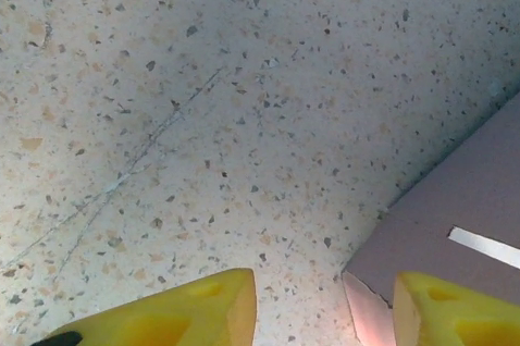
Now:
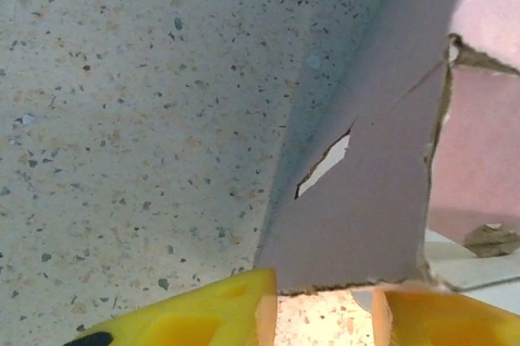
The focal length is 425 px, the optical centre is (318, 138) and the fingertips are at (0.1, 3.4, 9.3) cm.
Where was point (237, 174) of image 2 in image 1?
[406, 169]
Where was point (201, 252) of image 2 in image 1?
[361, 226]
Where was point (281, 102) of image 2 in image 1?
[457, 117]
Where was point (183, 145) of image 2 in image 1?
[376, 129]
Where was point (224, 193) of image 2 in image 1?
[392, 182]
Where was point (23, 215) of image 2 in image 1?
[248, 147]
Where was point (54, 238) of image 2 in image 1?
[264, 175]
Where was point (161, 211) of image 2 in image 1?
[344, 181]
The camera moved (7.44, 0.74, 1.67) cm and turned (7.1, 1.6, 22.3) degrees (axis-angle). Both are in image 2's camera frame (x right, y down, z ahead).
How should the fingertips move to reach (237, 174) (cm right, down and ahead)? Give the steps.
Same point in image 1: (406, 169)
Lens distortion: small
Without the rotation = (406, 169) rotated by (-7.1, -1.6, -22.3) degrees = (410, 187)
Parallax in x = 410 - 237 = 173 px
Pixels from centre = 410 - 318 = 92 px
Depth = (focal length · move right - pixels from centre · move ahead) / parallax = (425 · 7.44 - 92 · 1.67) / 173 = (3162 - 153.64) / 173 = 3008.36 / 173 = 17.4 cm
Right of the camera = (x - centre x) · depth / focal length = (237 - 318) · 17.4 / 425 = -3.3 cm
Down from the camera = (y - centre y) · depth / focal length = (174 - 138) · 17.4 / 425 = 1.5 cm
From the fingertips = (right, down, depth) - fingertips = (-3.3, 1.5, 17.4) - (0.1, 3.4, 9.3) = (-3.4, -1.9, 8.1) cm
If I closed now, would that point be between the fingertips? no
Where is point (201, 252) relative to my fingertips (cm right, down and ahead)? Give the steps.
Same point in image 1: (361, 226)
Lens distortion: small
Without the rotation = (361, 226) rotated by (-7.1, -1.6, -22.3) degrees = (392, 259)
Parallax in x = 392 - 201 = 191 px
Pixels from centre = 392 - 318 = 74 px
Depth = (focal length · move right - pixels from centre · move ahead) / parallax = (425 · 7.44 - 74 · 1.67) / 191 = (3162 - 123.58) / 191 = 3038.42 / 191 = 15.9 cm
Right of the camera = (x - centre x) · depth / focal length = (201 - 318) · 15.9 / 425 = -4.4 cm
Down from the camera = (y - centre y) · depth / focal length = (252 - 138) · 15.9 / 425 = 4.3 cm
From the fingertips = (right, down, depth) - fingertips = (-4.4, 4.3, 15.9) - (0.1, 3.4, 9.3) = (-4.5, 0.9, 6.6) cm
If I closed now, would that point be between the fingertips? no
